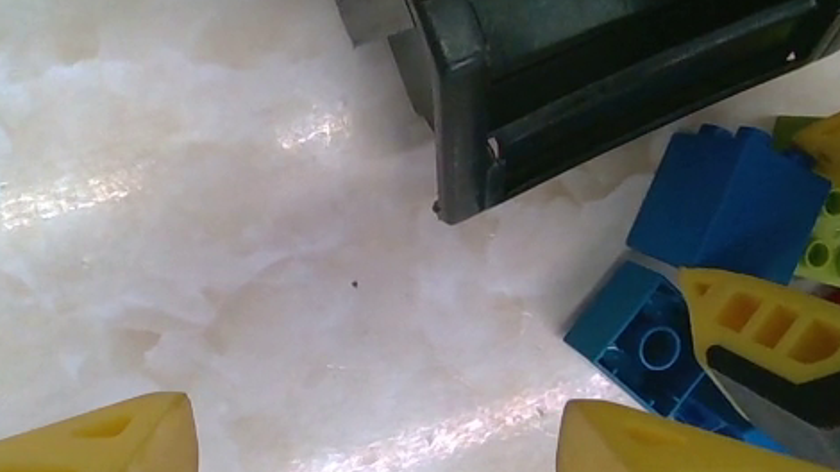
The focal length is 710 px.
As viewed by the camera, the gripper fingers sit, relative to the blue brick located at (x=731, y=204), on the left.
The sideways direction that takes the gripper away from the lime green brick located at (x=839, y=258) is left.
